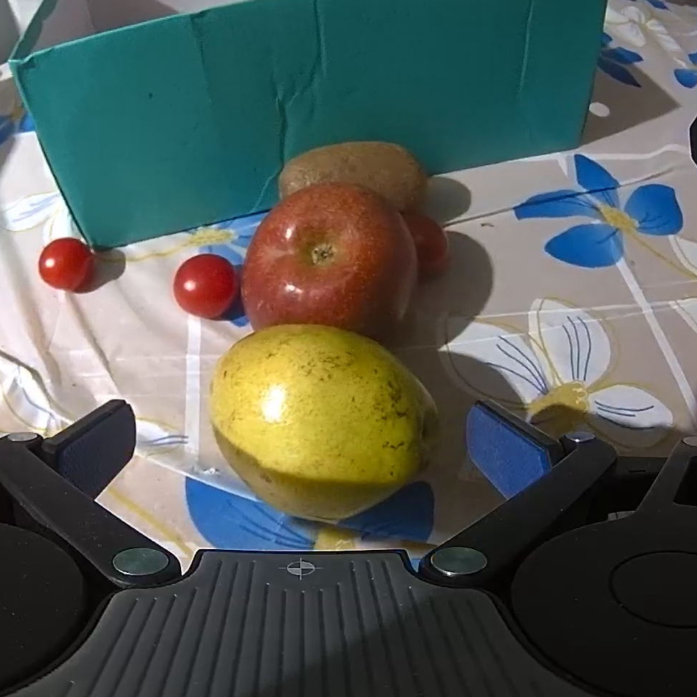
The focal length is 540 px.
From the viewpoint of this photo, the smooth yellow fruit at (x=319, y=418) is 13.1 cm away.
The distance from the camera to the teal box at (x=182, y=63) is 20.0 cm.
The width of the smooth yellow fruit at (x=319, y=418) is 5.4 cm.
